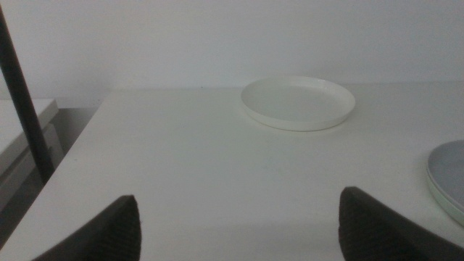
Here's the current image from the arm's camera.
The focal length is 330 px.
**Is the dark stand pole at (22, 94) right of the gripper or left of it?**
Left

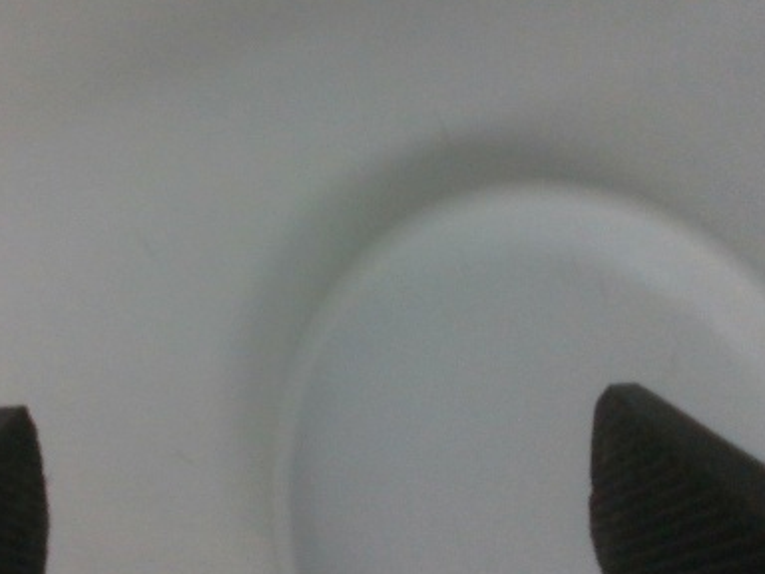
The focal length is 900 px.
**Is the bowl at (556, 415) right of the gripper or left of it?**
Right

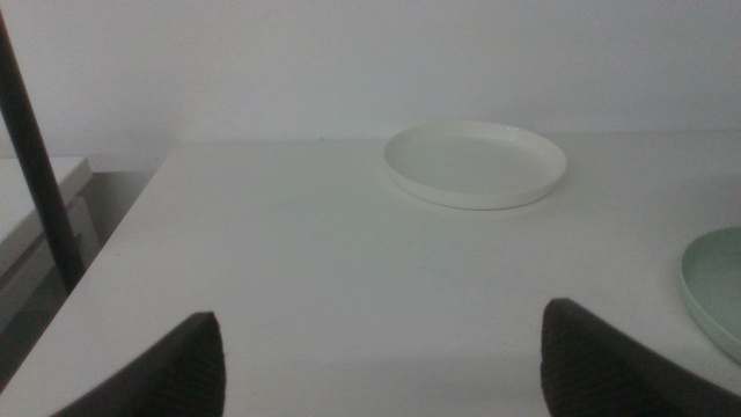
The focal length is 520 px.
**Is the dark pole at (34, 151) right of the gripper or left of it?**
Left

